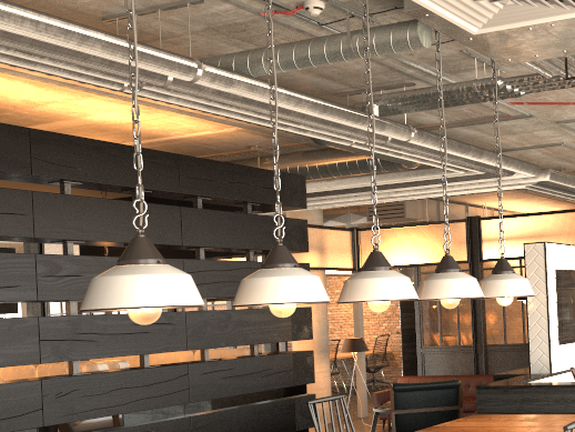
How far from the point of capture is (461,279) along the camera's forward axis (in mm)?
4546

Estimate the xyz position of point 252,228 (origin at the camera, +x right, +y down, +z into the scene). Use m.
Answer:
(-0.26, 0.11, 7.91)

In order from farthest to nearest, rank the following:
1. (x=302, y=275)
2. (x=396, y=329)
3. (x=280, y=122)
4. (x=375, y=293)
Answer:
(x=396, y=329), (x=280, y=122), (x=375, y=293), (x=302, y=275)

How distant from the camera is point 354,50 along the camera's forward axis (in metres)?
4.95

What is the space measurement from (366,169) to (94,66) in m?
3.98

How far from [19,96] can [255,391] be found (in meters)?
2.72

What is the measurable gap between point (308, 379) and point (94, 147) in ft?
9.06

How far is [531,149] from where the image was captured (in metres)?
9.29

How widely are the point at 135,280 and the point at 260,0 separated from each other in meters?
2.37

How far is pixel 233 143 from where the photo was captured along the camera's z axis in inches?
352

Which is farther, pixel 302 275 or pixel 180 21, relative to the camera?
pixel 180 21

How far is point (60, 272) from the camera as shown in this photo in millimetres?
6441

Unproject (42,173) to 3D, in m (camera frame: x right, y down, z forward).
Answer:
(-1.44, -0.24, 6.43)

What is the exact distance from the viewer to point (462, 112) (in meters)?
7.56

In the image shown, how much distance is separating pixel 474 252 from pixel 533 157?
9.66ft

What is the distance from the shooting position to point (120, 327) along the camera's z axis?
6756 mm

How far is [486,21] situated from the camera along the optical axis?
3.93 m

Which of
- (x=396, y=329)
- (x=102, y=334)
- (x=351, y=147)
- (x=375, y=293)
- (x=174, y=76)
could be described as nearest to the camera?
(x=375, y=293)

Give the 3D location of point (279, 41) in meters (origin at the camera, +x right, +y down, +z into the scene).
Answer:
(-0.02, -1.00, 5.69)

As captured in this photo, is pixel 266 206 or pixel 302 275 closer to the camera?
pixel 302 275

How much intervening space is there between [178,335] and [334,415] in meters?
7.18

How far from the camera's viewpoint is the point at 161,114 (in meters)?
7.73

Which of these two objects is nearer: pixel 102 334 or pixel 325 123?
pixel 325 123
